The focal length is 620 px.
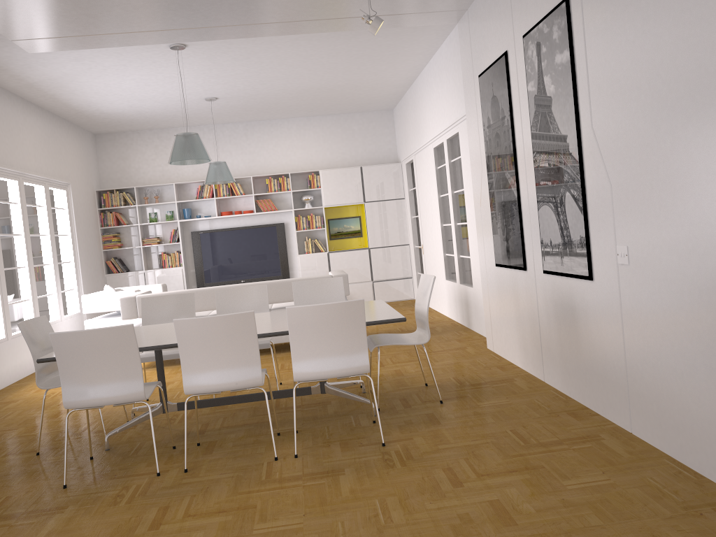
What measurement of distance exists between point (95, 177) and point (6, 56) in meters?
4.47

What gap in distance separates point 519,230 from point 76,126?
7936 mm

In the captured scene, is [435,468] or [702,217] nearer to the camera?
[702,217]

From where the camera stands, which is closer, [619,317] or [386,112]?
[619,317]

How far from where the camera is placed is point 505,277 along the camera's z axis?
5586 mm

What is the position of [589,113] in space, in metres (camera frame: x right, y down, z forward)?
(1.39, -0.86, 3.74)

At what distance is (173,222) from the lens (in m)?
10.9

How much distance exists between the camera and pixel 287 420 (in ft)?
15.0

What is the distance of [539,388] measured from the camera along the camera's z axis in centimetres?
474

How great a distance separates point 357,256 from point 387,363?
16.6 feet

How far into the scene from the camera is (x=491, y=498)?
2967 millimetres

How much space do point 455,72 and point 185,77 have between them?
341 centimetres

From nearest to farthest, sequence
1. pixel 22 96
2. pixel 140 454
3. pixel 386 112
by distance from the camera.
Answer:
pixel 140 454 < pixel 22 96 < pixel 386 112

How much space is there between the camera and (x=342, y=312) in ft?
12.2

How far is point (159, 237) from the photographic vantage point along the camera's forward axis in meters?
11.0

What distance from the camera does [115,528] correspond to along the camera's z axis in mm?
3047

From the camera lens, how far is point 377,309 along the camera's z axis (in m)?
4.76

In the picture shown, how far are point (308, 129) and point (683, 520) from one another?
31.7ft

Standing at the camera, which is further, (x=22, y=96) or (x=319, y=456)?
(x=22, y=96)

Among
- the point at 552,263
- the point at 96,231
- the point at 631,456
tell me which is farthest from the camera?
the point at 96,231

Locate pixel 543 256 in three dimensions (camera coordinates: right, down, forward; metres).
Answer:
(1.38, 0.01, 4.62)

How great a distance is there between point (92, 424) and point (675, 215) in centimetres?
446

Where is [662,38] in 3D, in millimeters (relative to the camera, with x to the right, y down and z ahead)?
(1449, -1034, 2949)
